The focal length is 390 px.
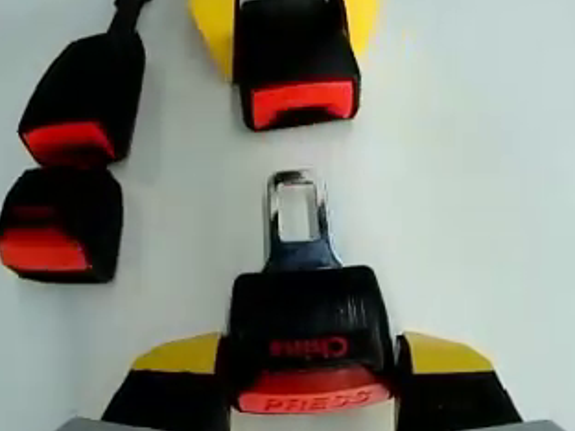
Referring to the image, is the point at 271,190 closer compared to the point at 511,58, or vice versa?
the point at 271,190

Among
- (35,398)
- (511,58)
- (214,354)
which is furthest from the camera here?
(511,58)

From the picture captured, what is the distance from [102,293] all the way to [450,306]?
139mm

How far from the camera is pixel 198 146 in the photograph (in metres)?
0.17

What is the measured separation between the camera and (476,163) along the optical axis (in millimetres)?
164

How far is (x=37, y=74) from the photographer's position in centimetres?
20.4

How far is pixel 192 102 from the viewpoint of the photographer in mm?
185

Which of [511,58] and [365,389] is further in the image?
[511,58]

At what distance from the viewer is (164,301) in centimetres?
14.6

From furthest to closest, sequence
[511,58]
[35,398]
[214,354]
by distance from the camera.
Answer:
[511,58] > [35,398] > [214,354]

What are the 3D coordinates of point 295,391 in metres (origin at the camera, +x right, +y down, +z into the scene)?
(0.002, 0.052, 0.107)

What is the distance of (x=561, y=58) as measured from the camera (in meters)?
0.19

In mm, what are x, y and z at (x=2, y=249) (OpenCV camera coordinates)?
(-115, 17, 127)

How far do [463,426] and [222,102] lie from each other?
168mm

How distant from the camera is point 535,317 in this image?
13.4cm

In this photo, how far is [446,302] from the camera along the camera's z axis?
14.0 centimetres

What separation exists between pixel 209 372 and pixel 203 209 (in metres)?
0.08

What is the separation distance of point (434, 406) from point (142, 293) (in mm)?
115

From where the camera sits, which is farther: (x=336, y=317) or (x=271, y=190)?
(x=271, y=190)

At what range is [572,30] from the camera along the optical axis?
0.671 feet

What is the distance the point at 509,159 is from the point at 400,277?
8.2 centimetres

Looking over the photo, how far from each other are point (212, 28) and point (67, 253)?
0.372 ft

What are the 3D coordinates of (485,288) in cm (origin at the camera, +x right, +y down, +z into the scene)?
(7.9, 3.1, 14.1)
